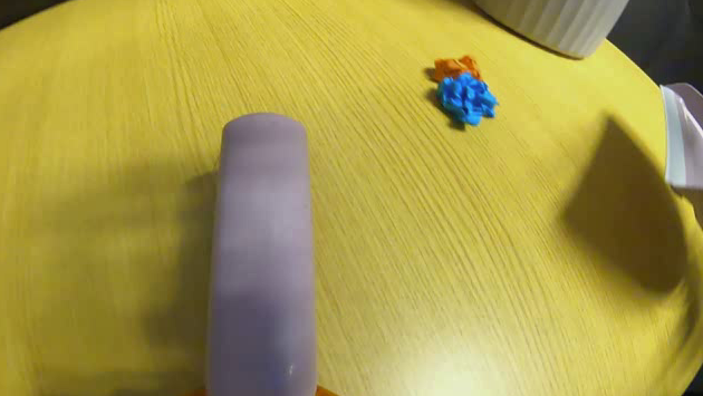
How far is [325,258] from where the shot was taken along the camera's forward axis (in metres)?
0.18

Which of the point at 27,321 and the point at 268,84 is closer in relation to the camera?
the point at 27,321

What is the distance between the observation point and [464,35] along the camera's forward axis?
0.33 m

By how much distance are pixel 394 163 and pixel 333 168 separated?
39 mm

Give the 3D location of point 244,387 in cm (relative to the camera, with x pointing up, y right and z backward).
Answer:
(-6.3, -2.8, -8.7)

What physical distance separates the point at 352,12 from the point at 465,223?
25.1 cm

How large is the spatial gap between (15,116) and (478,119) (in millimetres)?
371

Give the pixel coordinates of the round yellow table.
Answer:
(78, 186)

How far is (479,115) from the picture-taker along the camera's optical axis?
257mm

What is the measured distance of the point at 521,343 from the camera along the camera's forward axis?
0.18 meters

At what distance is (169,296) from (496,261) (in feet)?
0.60

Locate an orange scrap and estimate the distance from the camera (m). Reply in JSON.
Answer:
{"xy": [455, 68], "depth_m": 0.273}

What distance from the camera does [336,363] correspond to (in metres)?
0.16

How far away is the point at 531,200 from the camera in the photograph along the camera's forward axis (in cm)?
22.9

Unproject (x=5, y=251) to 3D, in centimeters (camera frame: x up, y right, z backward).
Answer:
(-3.4, -21.1, -14.1)

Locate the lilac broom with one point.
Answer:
[260, 264]

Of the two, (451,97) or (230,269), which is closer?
(230,269)

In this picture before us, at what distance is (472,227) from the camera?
0.675 ft

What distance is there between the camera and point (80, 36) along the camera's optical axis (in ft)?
0.80

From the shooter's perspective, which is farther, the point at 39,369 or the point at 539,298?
the point at 539,298
